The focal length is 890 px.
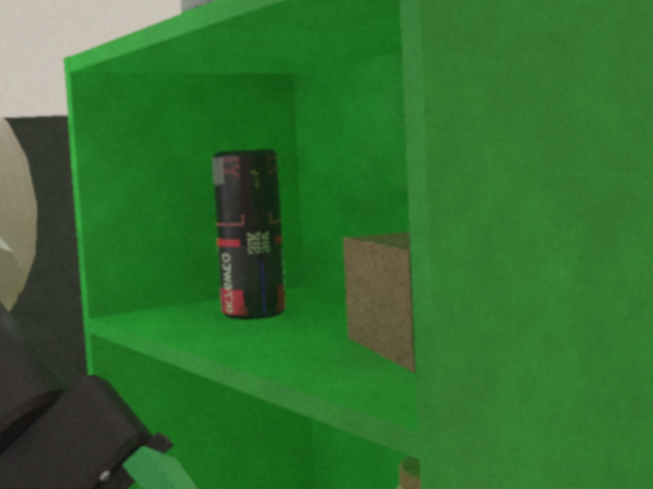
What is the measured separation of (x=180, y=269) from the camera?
0.796 m

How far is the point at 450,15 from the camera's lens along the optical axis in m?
0.381

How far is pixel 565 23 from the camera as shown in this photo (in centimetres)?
42.2

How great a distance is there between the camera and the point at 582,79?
1.414ft

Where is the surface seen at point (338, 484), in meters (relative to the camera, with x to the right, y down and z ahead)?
(0.012, 0.231, 0.857)

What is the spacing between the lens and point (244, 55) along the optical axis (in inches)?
26.83

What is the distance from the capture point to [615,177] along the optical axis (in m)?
0.449

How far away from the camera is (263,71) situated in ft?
2.669

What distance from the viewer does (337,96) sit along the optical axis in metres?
0.797

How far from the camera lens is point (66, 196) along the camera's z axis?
3.488 feet
